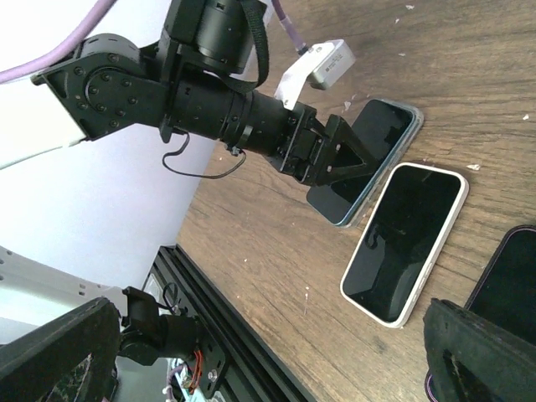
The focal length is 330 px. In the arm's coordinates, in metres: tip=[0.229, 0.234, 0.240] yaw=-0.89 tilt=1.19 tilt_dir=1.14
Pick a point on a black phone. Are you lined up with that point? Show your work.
Black phone: pixel (503, 296)
Spot straight below the gripper: (518, 364)
Offset right in the picture ≈ 0.009 m, after correcting for the viewing angle (in raw pixels, the point is left of the landing spot)
Offset up in the picture ≈ 0.041 m
Picture right, in the arm's axes = (cos(yaw), sin(yaw)) = (cos(-0.89), sin(-0.89)) = (0.629, -0.777)
Picture up, in the arm's axes = (-sin(yaw), cos(yaw)) = (0.777, 0.629)
Move = offset right * picture right + offset up * picture up = 0.009 * (0.629, -0.777) + 0.041 * (0.777, 0.629) = (0.038, 0.019) m
Target = tip + move = (0.229, 0.234) + (0.038, 0.019) = (0.267, 0.253) m
Length of the move = sqrt(0.038^2 + 0.019^2) = 0.042 m
Lined up (within 0.02 m)? 0.042 >= 0.02, so no
